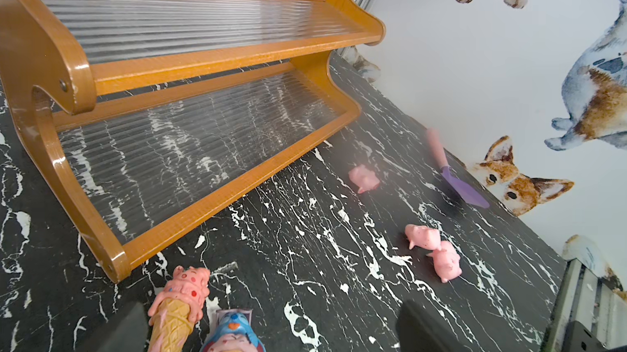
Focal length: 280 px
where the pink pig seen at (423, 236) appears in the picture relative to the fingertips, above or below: above
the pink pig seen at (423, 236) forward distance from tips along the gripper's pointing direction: 23 cm
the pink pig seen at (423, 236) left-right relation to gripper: right
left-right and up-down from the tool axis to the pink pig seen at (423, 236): right 21 cm, then down 17 cm
